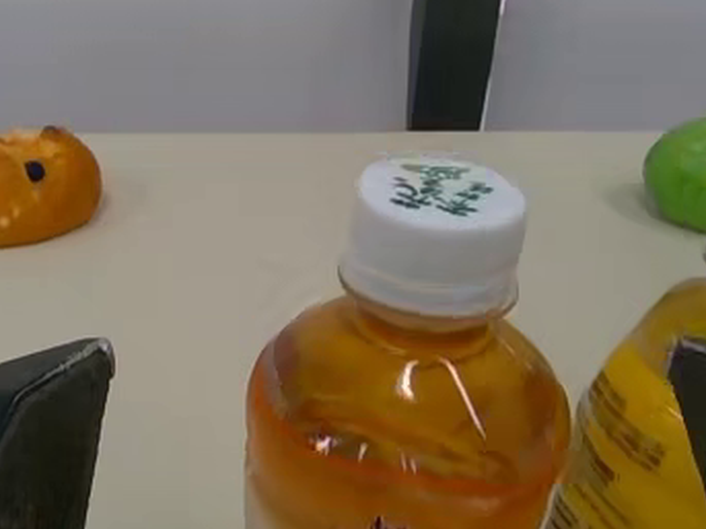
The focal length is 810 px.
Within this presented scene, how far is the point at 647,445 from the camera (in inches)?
5.87

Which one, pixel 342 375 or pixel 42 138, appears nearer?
pixel 342 375

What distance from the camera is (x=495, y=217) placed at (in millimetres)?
142

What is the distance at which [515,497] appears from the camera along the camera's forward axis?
0.471 feet

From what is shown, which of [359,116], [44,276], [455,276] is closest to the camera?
[455,276]

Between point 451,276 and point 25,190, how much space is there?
32.0 centimetres

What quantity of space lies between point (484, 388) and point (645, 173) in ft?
1.31

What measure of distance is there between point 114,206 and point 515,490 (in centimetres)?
36.6

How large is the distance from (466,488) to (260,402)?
0.136 ft

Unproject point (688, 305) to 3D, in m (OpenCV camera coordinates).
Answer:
(0.066, 0.008, 0.162)

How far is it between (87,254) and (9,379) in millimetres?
353

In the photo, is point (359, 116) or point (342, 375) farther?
point (359, 116)

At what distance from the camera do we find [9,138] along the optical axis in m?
0.42

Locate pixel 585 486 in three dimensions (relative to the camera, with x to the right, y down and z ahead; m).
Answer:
(0.048, 0.046, 0.167)

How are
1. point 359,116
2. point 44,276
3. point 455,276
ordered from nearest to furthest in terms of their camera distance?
1. point 455,276
2. point 44,276
3. point 359,116

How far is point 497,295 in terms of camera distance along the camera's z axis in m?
0.15

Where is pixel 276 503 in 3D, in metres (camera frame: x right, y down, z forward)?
(-0.014, 0.044, 0.149)

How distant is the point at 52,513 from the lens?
0.08 m

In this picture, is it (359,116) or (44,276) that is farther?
(359,116)

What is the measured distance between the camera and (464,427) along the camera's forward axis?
0.469 ft

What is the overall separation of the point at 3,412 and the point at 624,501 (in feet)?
0.41

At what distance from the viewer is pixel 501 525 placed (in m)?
0.14

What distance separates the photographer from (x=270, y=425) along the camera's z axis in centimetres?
14.9
